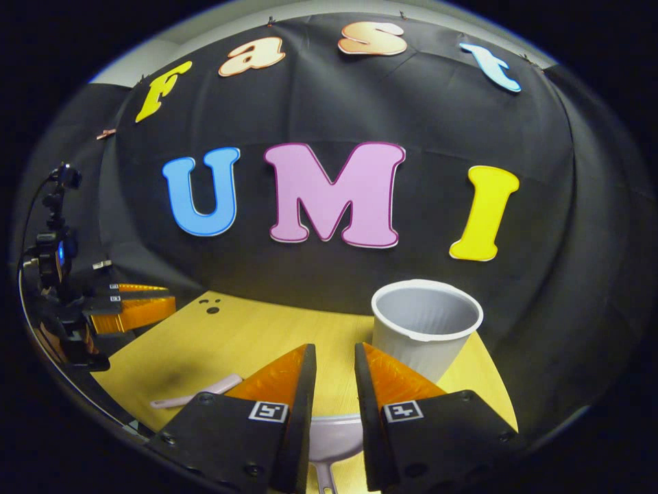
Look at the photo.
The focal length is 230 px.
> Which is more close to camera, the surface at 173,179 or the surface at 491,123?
the surface at 491,123
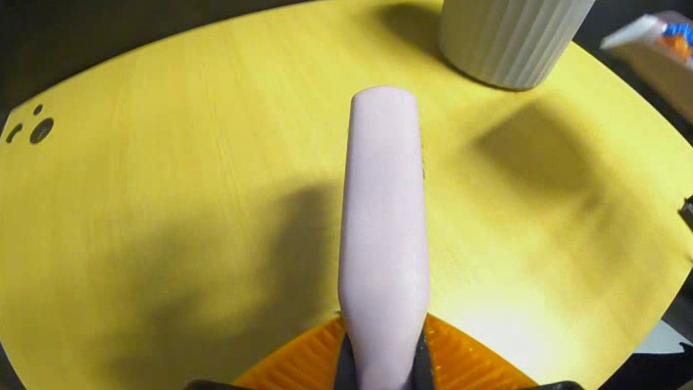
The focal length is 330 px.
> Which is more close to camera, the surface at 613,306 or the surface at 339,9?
the surface at 613,306
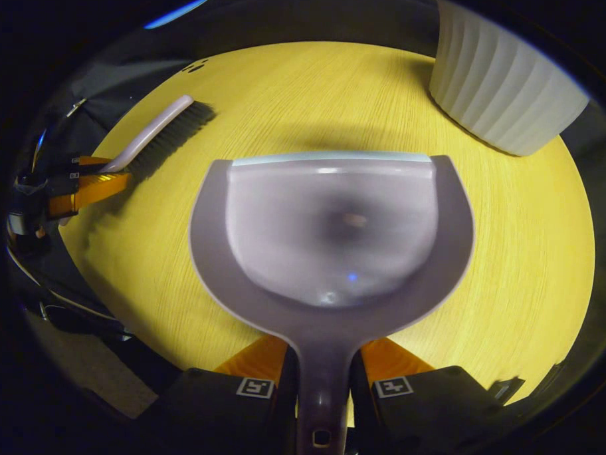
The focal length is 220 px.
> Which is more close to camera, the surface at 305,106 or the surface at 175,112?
the surface at 175,112
